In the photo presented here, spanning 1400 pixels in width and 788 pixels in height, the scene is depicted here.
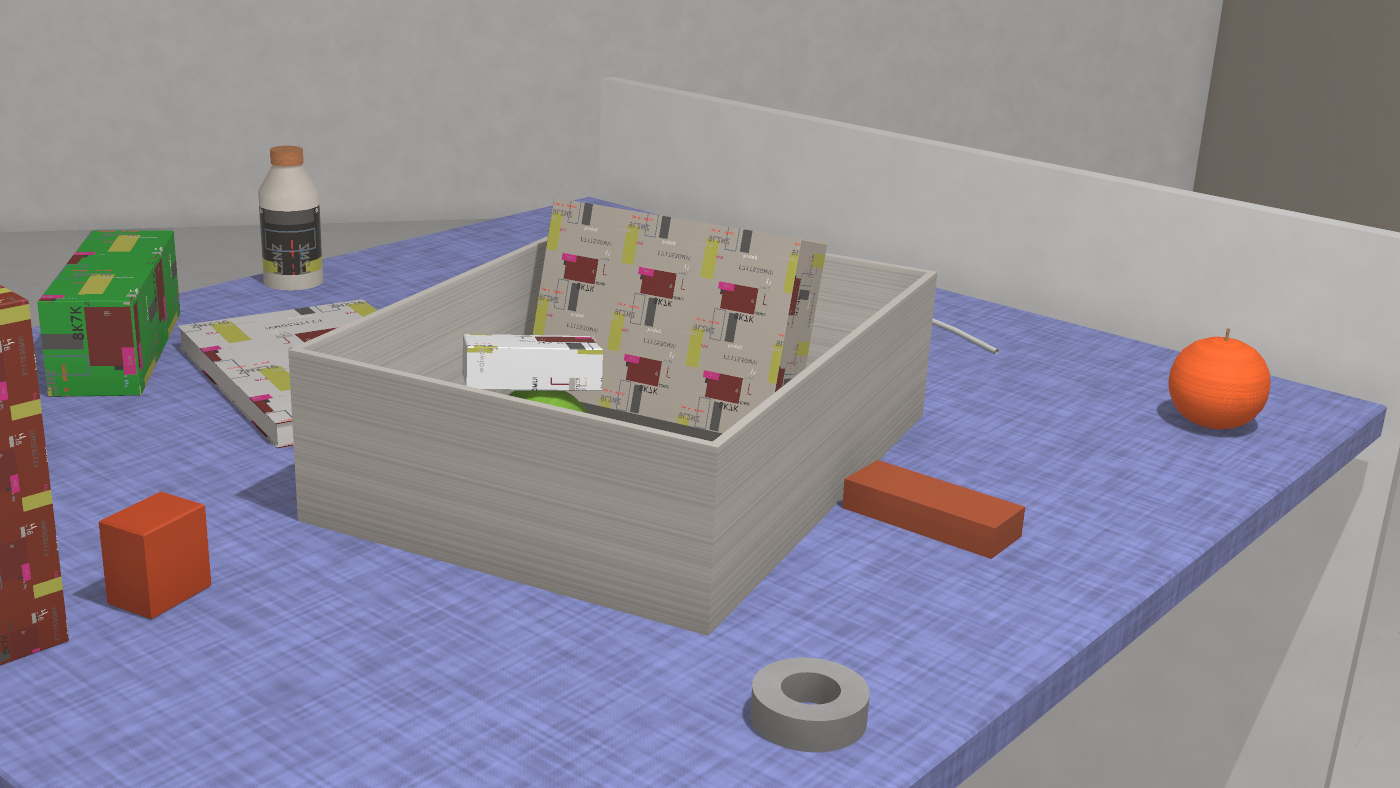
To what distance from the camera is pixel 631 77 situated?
13.781 ft

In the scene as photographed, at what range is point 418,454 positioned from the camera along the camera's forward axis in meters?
0.973

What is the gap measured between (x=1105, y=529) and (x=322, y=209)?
10.972ft

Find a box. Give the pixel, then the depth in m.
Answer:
(679, 310), 1.165 m

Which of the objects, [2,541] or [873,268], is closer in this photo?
[2,541]

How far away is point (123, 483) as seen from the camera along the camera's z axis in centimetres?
107.8

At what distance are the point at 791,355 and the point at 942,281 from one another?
1.636 feet

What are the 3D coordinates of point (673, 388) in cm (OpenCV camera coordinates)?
(-2.0, -0.4, 116.9)

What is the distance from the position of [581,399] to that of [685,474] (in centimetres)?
32.3

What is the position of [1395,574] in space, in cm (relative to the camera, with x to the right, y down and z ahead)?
(110.2, 28.6, 249.0)

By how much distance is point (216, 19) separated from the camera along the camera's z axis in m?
3.880

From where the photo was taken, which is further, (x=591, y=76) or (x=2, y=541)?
(x=591, y=76)

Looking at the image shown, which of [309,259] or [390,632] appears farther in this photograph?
[309,259]

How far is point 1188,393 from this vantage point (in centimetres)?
123.2

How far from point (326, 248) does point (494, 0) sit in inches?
30.41

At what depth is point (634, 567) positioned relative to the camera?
92.7 cm

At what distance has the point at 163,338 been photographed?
1.325 m

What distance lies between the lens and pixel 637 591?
931 mm
